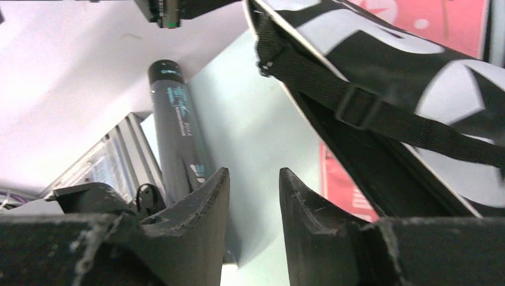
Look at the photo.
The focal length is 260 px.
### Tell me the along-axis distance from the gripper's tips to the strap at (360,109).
3 cm

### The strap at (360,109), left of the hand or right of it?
right

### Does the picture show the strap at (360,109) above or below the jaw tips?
above

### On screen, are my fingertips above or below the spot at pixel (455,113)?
below

